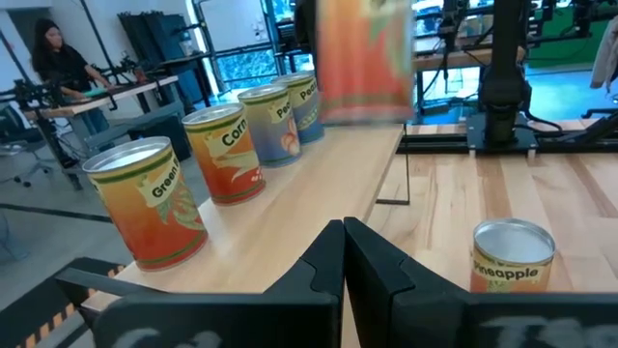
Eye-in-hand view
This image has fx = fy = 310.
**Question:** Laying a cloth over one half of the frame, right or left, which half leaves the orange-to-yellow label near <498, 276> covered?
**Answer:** right

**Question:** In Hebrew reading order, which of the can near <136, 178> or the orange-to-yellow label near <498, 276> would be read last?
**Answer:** the can

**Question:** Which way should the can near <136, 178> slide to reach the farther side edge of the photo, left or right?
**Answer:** right

